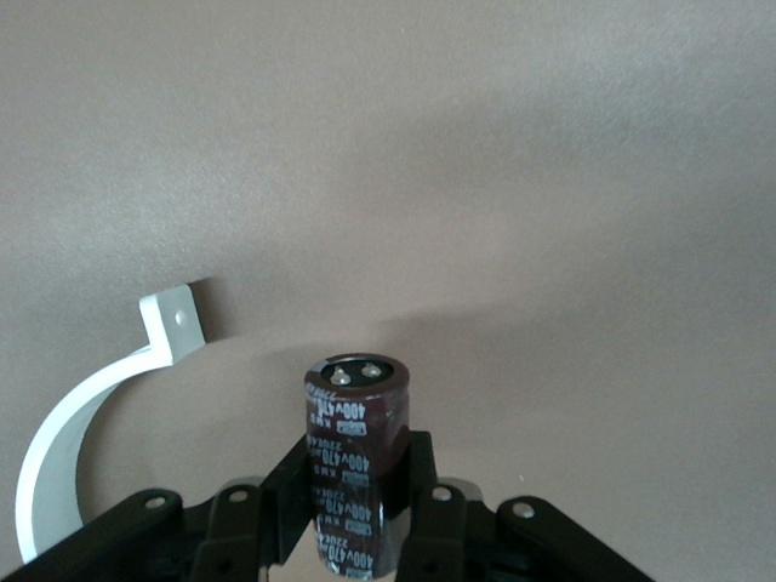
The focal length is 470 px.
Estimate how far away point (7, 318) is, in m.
0.185
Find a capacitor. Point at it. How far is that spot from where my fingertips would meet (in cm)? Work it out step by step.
Where the fingertips would meet: at (362, 473), depth: about 16.4 cm
Capacitor: at (357, 455), depth: about 12.3 cm
Ahead = object depth - fingertip depth = 12.3 - 16.4 = -4.1 cm
Right of the fingertips: about 0.1 cm
Down from the fingertips: about -2.1 cm
Distance = sqrt(ahead^2 + right^2 + down^2) = sqrt((-4.1)^2 + 0.1^2 + (-2.1)^2) = 4.6 cm
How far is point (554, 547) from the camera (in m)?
0.096
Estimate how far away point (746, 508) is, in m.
0.204
